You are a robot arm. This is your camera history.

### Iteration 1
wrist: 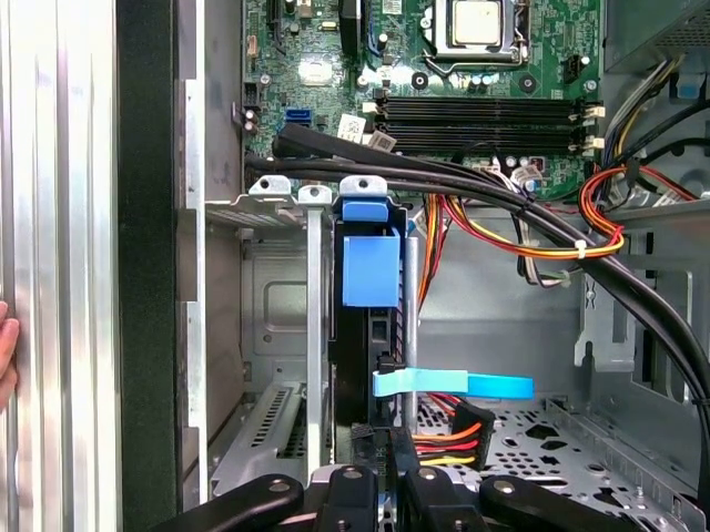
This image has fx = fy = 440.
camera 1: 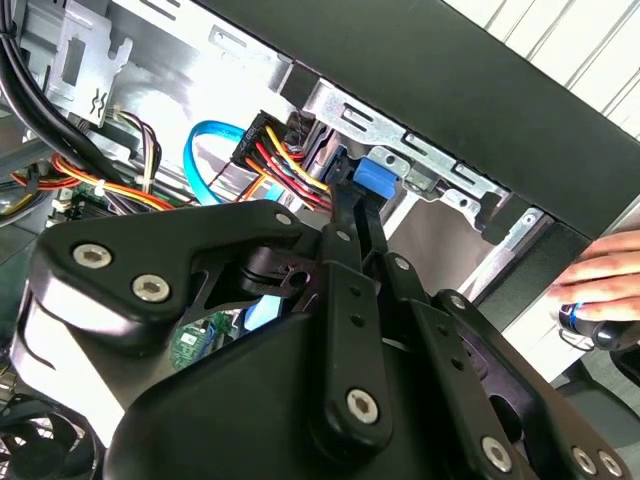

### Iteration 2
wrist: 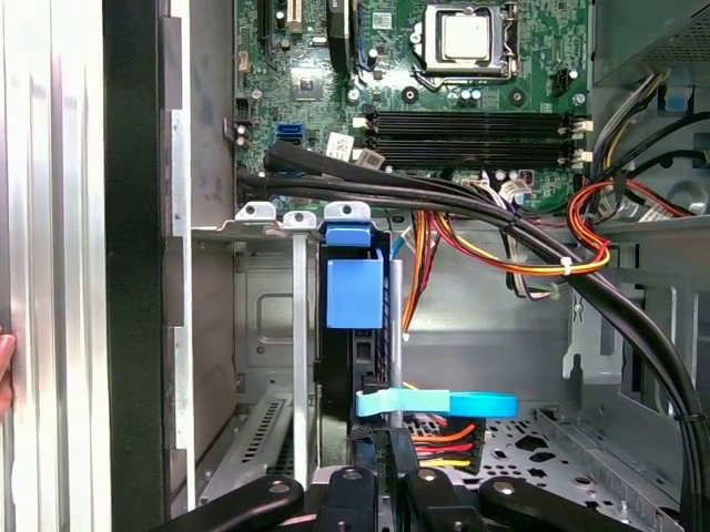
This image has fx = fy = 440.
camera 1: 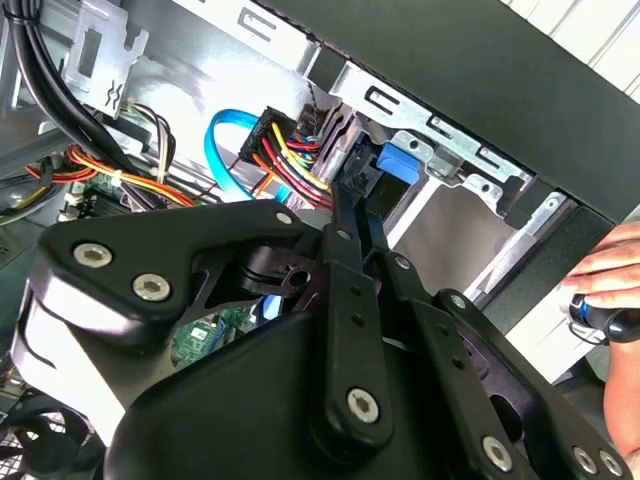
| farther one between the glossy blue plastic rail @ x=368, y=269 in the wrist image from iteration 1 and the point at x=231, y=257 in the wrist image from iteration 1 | The point at x=231, y=257 in the wrist image from iteration 1. |
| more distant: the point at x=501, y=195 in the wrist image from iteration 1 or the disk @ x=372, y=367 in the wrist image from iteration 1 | The point at x=501, y=195 in the wrist image from iteration 1. |
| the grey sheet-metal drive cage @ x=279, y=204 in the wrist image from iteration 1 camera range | 18 centimetres. |
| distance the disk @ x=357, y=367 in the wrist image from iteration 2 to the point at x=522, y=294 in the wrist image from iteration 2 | 15 centimetres. |
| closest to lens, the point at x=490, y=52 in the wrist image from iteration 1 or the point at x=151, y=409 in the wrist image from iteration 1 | The point at x=151, y=409 in the wrist image from iteration 1. |
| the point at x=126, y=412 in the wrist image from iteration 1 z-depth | 15 centimetres. |
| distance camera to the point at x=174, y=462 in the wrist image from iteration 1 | 15 centimetres. |
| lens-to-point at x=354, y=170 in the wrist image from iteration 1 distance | 23 centimetres. |
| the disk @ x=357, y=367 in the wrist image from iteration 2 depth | 17 centimetres. |
